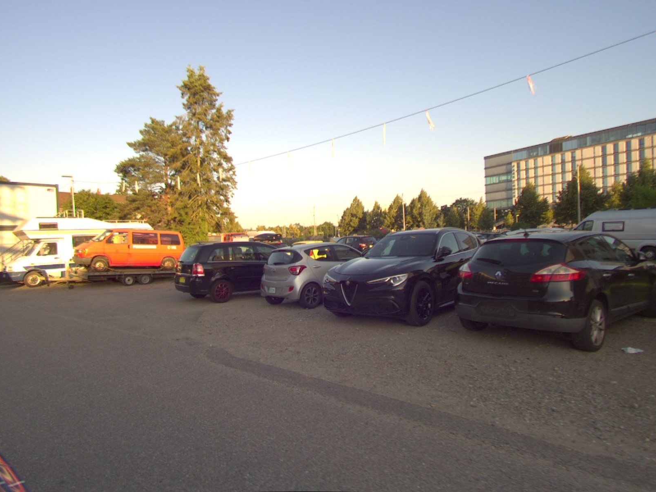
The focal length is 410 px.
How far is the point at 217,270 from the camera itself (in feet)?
35.6

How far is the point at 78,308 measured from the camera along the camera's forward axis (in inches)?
430

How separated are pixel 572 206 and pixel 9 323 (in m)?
86.8

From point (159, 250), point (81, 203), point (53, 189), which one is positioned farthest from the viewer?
point (81, 203)

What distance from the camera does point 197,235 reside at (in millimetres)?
41846

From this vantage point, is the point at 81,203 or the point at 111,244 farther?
the point at 81,203

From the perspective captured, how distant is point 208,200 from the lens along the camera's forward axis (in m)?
42.7

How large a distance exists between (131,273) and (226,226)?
27.2m

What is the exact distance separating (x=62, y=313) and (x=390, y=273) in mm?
8518

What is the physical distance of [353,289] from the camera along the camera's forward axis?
679cm

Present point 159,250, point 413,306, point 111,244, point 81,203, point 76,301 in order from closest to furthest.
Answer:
1. point 413,306
2. point 76,301
3. point 111,244
4. point 159,250
5. point 81,203

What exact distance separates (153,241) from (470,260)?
16.2 m

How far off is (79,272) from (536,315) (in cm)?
1751

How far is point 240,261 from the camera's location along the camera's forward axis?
11355 mm

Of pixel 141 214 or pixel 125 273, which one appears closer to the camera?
pixel 125 273

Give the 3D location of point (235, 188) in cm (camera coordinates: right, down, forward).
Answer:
(-971, -587, 4246)

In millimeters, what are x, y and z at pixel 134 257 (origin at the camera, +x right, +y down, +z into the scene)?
(-8542, 506, 17608)

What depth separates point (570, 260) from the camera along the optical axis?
16.8ft

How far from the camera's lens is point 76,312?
10.1 metres

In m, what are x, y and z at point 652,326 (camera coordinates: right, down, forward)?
(4.72, 1.14, 6.21)

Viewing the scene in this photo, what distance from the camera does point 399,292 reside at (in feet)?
21.0

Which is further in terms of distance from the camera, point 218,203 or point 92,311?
point 218,203

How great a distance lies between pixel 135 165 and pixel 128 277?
112ft
